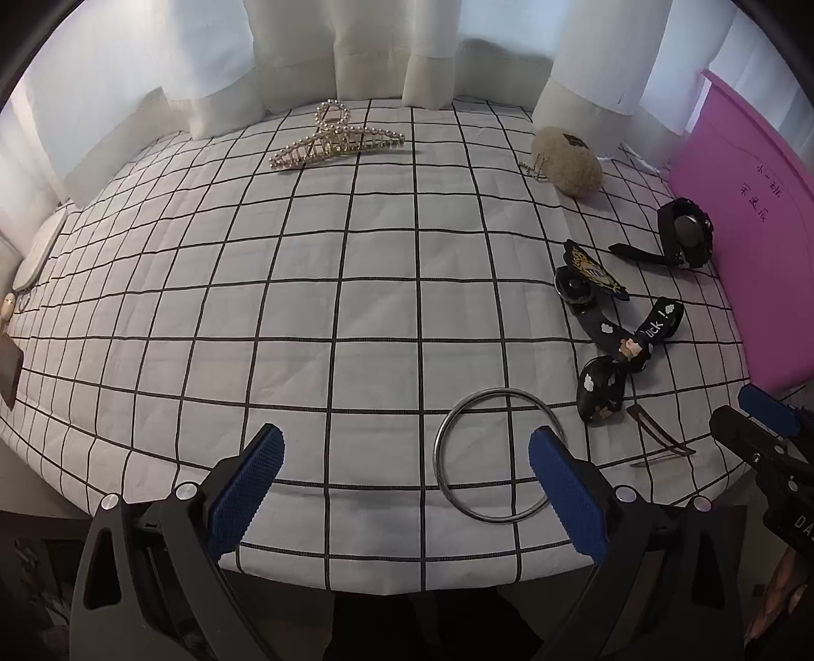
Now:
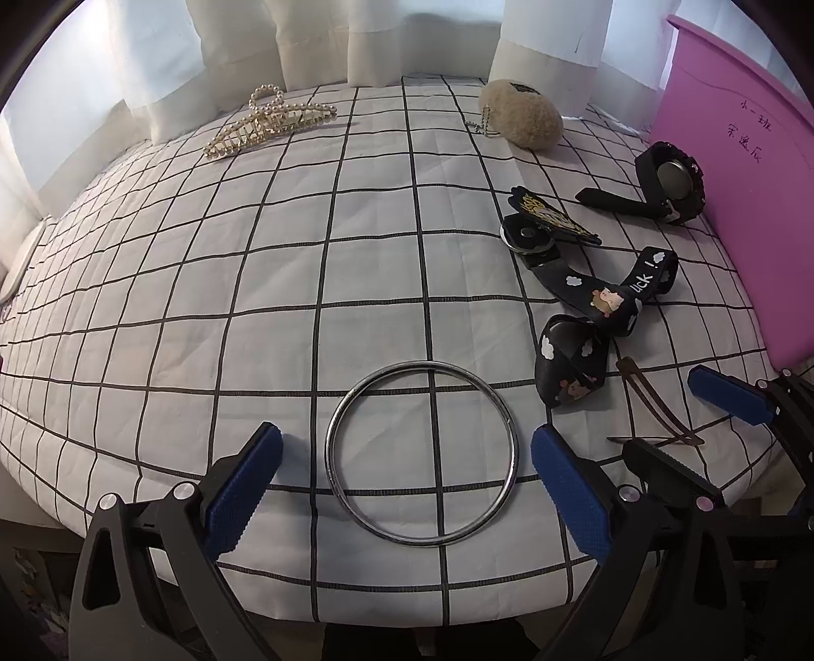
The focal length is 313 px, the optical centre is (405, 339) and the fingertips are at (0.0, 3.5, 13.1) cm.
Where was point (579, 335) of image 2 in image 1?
[606, 370]
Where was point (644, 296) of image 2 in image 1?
[655, 340]
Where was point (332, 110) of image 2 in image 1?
[401, 137]
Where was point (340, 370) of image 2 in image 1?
[442, 393]
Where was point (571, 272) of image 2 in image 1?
[604, 320]
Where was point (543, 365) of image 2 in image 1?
[583, 393]
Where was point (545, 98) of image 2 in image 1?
[591, 152]
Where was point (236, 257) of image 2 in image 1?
[330, 283]
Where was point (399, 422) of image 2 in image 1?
[486, 434]
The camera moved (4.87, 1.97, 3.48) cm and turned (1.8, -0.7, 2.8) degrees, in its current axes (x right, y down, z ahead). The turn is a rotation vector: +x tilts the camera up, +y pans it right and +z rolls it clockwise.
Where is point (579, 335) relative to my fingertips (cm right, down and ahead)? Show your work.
Match in image 1: (606, 370)
Lens distortion: too large to triangulate
Depth by eye ≈ 12.3 cm
Right of the camera ≈ 7.7 cm
Down from the camera ≈ -0.2 cm
From the fingertips = (right, down, depth) - fingertips = (7.7, -0.2, 12.3) - (0.0, 3.5, 13.1) = (7.7, -3.7, -0.8) cm
If I closed now, would that point be between the fingertips? no
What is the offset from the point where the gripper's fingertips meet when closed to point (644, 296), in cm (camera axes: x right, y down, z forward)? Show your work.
Match in image 1: (655, 340)
Lens distortion: too large to triangulate
Depth by eye ≈ 12.3 cm
Right of the camera ≈ 12.1 cm
Down from the camera ≈ -2.2 cm
From the fingertips = (right, down, depth) - fingertips = (12.1, -2.2, 12.3) - (0.0, 3.5, 13.1) = (12.1, -5.7, -0.8) cm
If I closed now, would that point be between the fingertips? no
